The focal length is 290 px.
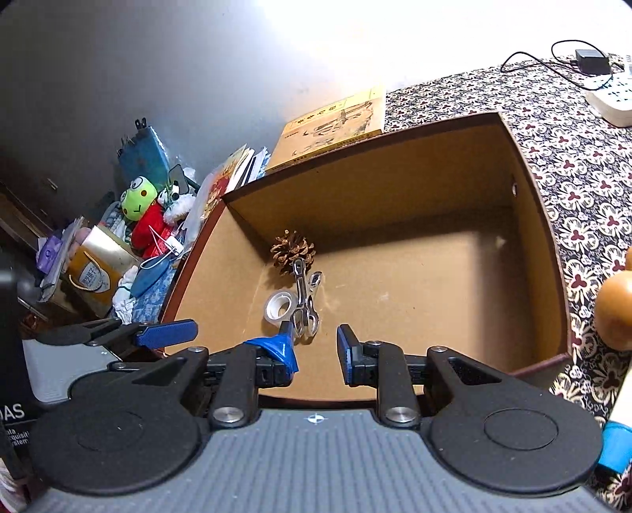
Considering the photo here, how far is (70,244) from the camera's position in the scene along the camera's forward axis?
0.785 m

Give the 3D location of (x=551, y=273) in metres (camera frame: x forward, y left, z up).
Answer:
(0.111, -0.115, -0.008)

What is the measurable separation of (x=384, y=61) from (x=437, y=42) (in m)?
0.113

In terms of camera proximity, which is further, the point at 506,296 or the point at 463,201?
the point at 463,201

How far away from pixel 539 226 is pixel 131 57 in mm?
869

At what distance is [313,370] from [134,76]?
814 mm

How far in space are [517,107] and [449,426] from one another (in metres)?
0.439

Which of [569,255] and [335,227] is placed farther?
[335,227]

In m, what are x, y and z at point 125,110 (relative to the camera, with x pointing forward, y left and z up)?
(0.651, 0.562, 0.432)

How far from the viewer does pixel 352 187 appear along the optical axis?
28.4 centimetres

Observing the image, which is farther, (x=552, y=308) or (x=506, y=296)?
(x=506, y=296)

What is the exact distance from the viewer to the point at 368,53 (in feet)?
1.505

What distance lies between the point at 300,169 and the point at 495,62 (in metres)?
0.457

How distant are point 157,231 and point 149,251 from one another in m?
0.056

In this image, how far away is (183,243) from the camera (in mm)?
627

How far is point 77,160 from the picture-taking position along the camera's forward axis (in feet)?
2.829

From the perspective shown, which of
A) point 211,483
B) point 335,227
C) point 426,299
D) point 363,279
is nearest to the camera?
point 211,483

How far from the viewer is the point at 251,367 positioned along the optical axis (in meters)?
0.077

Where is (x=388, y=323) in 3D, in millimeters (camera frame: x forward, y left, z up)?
(248, -62, -57)

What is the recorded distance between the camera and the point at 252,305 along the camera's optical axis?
353 millimetres

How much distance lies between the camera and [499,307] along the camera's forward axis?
20.0 centimetres

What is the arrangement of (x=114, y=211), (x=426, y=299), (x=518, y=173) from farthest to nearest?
(x=114, y=211) → (x=426, y=299) → (x=518, y=173)

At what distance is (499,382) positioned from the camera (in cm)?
6.2
